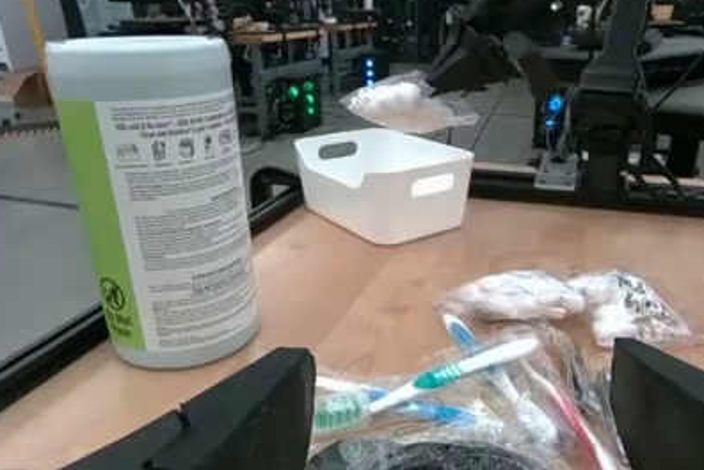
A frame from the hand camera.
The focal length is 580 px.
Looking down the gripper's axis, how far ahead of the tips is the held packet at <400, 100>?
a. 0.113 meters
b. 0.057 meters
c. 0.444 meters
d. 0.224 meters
c. 0.444 meters
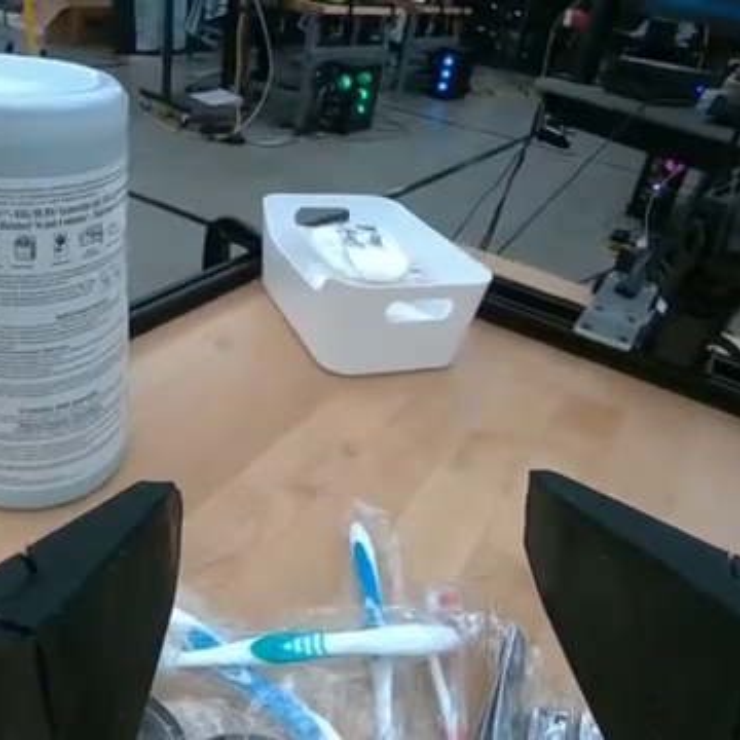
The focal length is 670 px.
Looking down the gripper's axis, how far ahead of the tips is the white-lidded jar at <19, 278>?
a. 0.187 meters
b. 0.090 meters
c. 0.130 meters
a. 0.187 meters
